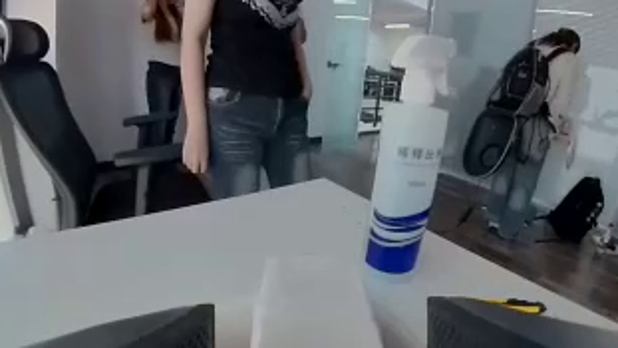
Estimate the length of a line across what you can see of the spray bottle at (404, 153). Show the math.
Physical span ≈ 5.5 cm
Opposite edges: (380, 150), (439, 159)
Span in pixels = sqrt((439 - 380)^2 + (159 - 150)^2) = 60 px
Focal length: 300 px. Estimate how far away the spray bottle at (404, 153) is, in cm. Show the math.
Distance = focal length * physical span / span in pixels = 300 * 5.5 / 60 = 27.5 cm
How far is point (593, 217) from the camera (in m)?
1.60
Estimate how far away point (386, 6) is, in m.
3.43
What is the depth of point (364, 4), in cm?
347.0
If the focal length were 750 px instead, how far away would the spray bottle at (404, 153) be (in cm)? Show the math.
Distance = focal length * physical span / span in pixels = 750 * 5.5 / 60 = 68.8 cm
